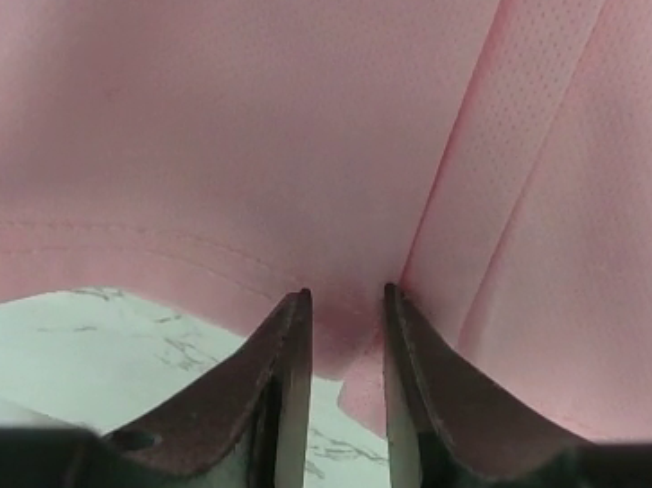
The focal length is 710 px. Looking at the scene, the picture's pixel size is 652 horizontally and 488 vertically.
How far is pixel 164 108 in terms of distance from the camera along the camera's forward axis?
0.480ft

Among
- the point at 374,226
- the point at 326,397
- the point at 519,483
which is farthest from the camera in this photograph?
the point at 326,397

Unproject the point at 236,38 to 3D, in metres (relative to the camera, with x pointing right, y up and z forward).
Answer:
(-0.017, 0.040, 0.136)

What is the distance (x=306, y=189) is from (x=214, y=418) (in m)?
0.073

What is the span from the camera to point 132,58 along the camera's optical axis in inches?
5.54

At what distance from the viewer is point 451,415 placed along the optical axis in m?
0.082

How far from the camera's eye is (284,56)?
135mm

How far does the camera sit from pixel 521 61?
11.9cm

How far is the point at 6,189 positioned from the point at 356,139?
3.01 inches

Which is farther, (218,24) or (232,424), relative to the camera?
(218,24)

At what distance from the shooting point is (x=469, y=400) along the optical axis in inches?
3.45

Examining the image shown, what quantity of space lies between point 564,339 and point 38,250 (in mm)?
118

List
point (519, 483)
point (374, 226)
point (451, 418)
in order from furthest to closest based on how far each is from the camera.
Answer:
point (374, 226) → point (451, 418) → point (519, 483)

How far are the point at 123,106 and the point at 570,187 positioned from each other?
0.299 ft

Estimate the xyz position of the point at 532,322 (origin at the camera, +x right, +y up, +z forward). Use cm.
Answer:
(4.4, -1.7, 14.8)

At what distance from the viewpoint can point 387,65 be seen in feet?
0.423

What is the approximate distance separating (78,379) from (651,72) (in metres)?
0.178

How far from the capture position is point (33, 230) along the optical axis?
159 millimetres

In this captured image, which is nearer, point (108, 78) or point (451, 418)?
point (451, 418)

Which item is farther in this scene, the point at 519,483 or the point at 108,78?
the point at 108,78

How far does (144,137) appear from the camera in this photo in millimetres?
150

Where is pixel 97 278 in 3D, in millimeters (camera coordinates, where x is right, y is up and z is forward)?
(-54, -8, 169)

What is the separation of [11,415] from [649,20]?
22.4 cm
